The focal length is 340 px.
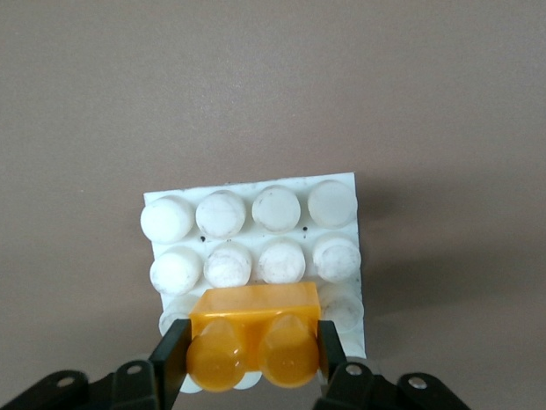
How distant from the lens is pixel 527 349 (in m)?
0.219

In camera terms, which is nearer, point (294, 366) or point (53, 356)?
point (294, 366)

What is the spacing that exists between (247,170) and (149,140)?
6.1cm

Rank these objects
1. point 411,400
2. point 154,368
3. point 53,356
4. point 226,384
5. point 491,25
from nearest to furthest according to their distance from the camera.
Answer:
1. point 411,400
2. point 154,368
3. point 226,384
4. point 491,25
5. point 53,356

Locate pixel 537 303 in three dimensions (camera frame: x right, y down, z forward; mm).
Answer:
(169, 63, 214)

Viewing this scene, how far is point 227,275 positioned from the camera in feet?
0.621

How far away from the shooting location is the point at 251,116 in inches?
7.82

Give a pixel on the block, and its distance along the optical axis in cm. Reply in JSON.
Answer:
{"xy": [256, 332], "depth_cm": 15.9}

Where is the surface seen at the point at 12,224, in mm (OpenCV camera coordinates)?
(-164, 13, 214)

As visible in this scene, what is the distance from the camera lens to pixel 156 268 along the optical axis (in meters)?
0.192

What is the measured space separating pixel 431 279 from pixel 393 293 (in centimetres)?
2.5

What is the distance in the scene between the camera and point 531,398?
225 mm

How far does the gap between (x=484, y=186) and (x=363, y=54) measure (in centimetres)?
10.6

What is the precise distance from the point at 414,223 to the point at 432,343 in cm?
8.3

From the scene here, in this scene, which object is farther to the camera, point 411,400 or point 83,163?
point 83,163

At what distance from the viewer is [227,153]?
0.667 feet

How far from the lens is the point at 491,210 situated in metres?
0.204

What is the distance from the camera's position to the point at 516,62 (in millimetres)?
190
